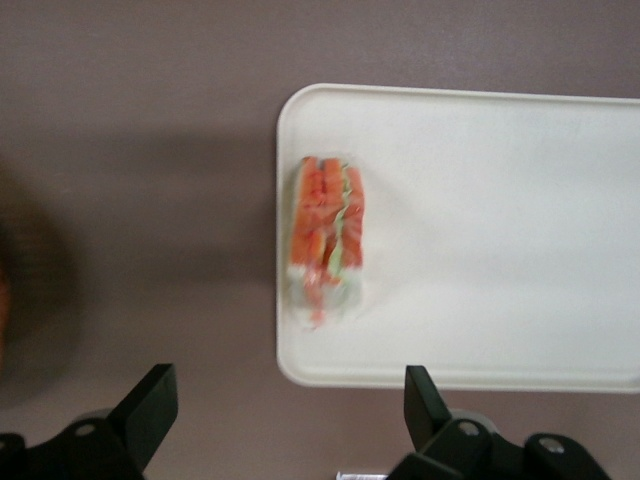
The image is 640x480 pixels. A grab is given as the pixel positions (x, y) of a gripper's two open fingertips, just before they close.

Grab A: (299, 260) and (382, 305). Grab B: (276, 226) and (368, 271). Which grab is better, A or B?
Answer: B

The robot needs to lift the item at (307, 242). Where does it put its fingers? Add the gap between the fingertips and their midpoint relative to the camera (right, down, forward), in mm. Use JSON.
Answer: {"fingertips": [[274, 237], [376, 248]], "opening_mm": 69, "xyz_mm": [2, -2, 265]}

